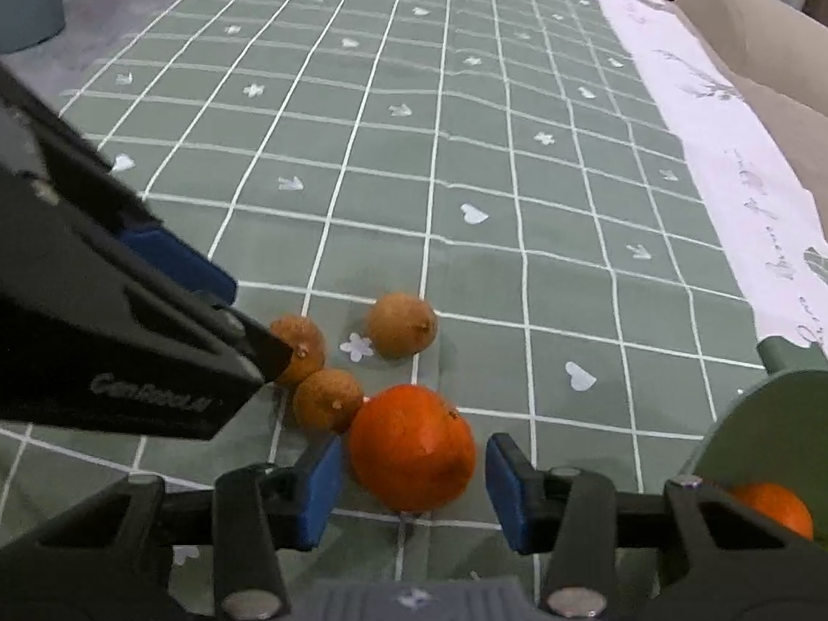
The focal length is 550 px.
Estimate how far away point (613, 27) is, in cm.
56.0
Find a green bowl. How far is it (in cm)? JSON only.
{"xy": [823, 434], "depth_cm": 16.8}
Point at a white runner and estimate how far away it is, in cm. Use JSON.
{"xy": [803, 297], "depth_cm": 31.3}
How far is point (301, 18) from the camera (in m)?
0.419
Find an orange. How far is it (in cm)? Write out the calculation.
Position in the image: (414, 450)
Edges: (363, 407), (461, 493)
Apparent span = √((461 − 363)² + (493 − 407)²) = 130 px
Physical span ≈ 4.2 cm
Distance = focal length × physical span ÷ apparent span = 550 × 4.2 ÷ 130 = 17.8 cm
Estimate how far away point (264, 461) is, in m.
0.190
